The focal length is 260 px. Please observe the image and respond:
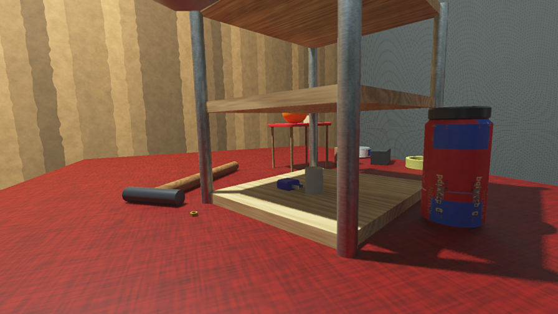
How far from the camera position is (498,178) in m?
0.573

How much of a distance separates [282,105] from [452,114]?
19.7 cm

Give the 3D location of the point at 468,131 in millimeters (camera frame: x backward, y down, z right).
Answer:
(-296, -29, 213)

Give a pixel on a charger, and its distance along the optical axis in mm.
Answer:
(289,184), 444 mm

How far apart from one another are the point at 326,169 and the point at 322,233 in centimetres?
35.3

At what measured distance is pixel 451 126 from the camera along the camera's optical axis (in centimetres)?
30.4

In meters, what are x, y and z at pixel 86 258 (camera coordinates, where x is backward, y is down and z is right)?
(-0.273, 0.105, -0.200)

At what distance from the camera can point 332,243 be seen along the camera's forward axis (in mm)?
282

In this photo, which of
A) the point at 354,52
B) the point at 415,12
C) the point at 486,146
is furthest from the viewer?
the point at 415,12

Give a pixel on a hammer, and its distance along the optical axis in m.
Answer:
[169, 194], 0.431 m

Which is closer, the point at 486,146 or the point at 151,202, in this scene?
the point at 486,146

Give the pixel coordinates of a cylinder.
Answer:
(314, 180)

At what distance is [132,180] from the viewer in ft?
2.130

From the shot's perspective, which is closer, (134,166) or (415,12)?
(415,12)

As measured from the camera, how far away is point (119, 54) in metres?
2.141

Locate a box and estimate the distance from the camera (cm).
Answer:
(380, 156), 77.1 cm

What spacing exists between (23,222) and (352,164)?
46.9 centimetres

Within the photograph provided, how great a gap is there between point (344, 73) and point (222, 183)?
1.386 ft

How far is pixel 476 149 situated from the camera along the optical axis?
0.976ft

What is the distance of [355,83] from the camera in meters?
0.237

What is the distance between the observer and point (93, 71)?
6.663 feet
